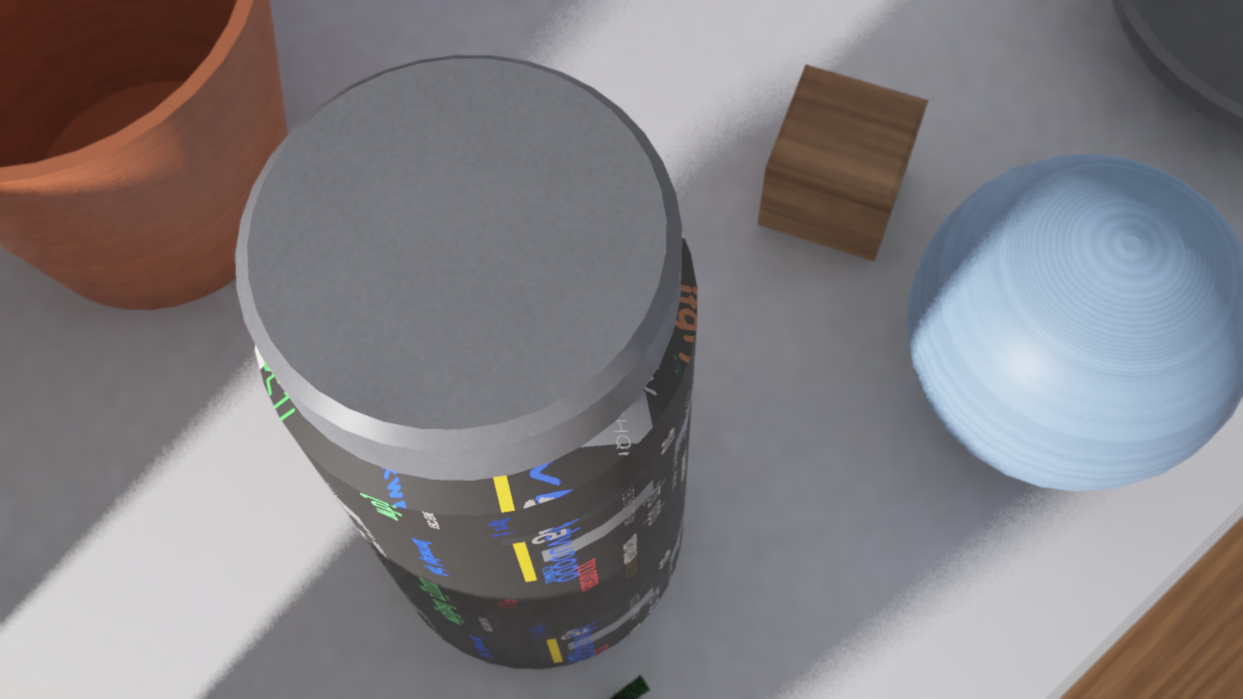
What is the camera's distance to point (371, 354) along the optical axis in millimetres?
165

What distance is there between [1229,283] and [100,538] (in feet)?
0.763

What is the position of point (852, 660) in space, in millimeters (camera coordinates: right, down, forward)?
(47, 64, 281)

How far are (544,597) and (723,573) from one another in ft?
0.246

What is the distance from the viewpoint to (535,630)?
243 mm

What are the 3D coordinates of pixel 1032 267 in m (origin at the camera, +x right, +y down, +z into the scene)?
(0.074, -0.015, 0.246)

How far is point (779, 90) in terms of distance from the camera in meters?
0.337

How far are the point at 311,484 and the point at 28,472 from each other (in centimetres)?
6.3

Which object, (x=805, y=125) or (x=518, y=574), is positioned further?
(x=805, y=125)

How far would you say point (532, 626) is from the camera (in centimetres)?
24.0

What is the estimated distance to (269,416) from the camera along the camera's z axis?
0.305 metres

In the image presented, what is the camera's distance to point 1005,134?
1.084 feet

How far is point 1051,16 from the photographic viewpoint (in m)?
0.344

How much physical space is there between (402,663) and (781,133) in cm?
13.9

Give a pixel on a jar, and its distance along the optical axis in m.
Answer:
[485, 346], 0.165 m

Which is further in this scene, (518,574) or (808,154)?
(808,154)

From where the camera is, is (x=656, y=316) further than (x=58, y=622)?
No

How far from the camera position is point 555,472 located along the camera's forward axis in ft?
0.582
